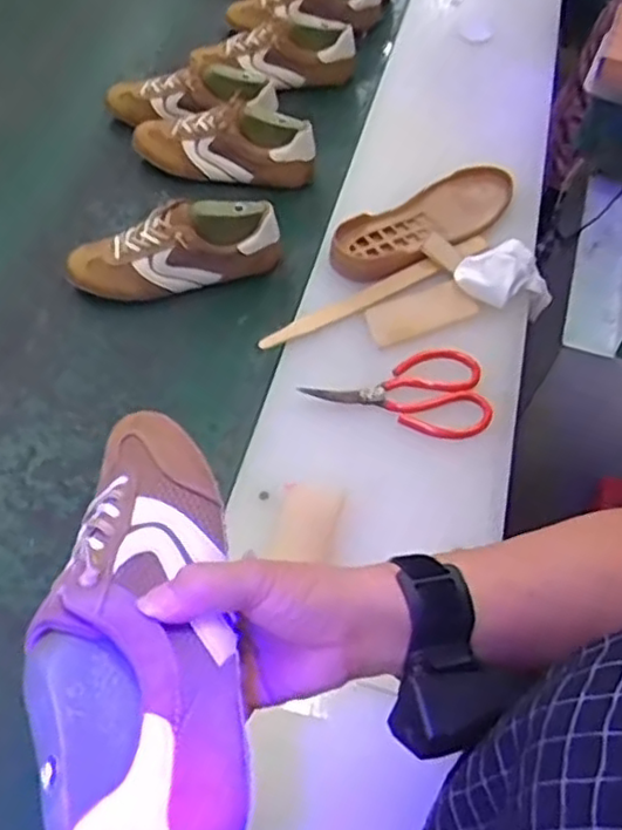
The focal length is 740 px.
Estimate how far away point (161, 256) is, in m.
0.858
